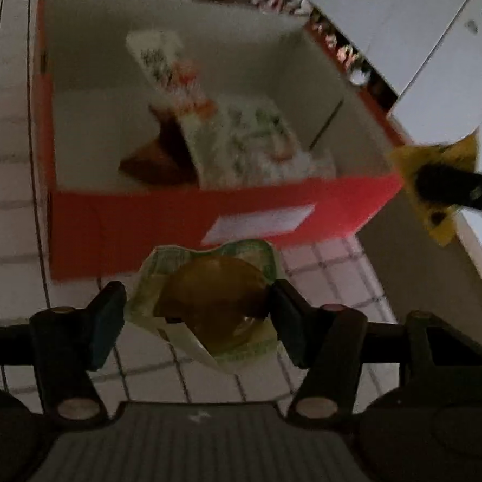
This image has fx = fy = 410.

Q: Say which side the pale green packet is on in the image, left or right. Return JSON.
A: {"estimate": "left"}
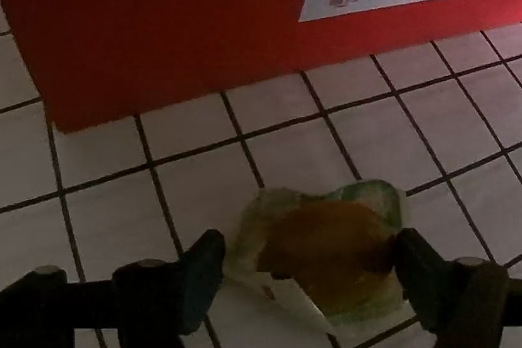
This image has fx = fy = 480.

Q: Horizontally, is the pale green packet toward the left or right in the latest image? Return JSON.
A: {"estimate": "right"}
